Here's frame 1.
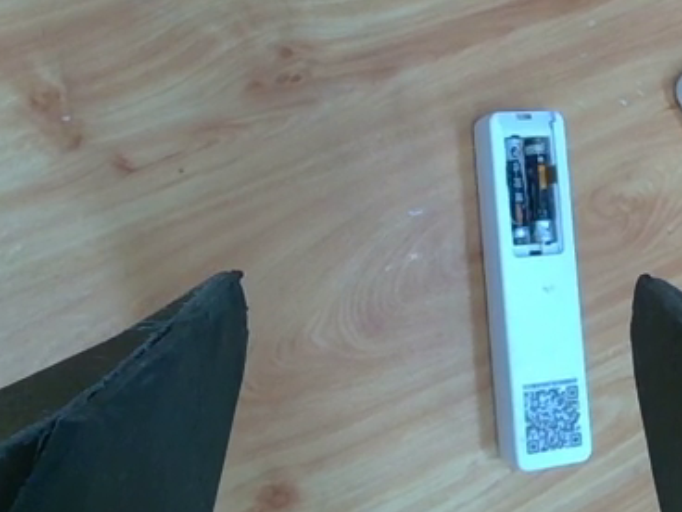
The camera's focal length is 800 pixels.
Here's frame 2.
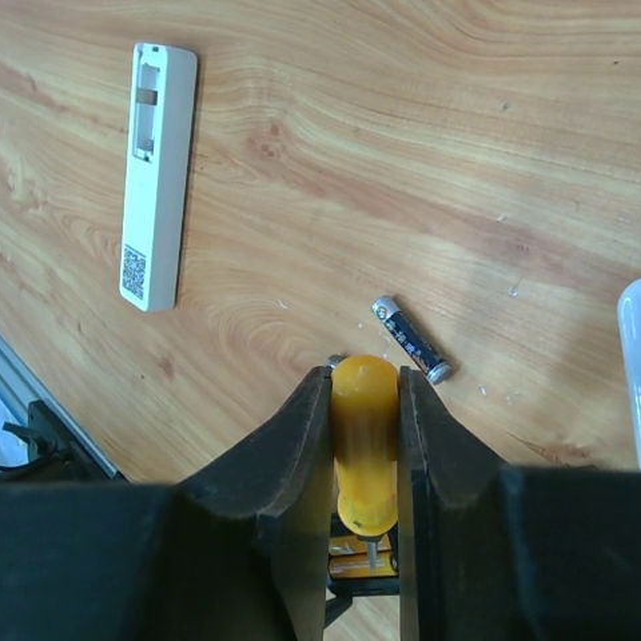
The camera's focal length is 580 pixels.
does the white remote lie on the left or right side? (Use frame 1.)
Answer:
right
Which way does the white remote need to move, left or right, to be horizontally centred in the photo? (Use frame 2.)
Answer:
right
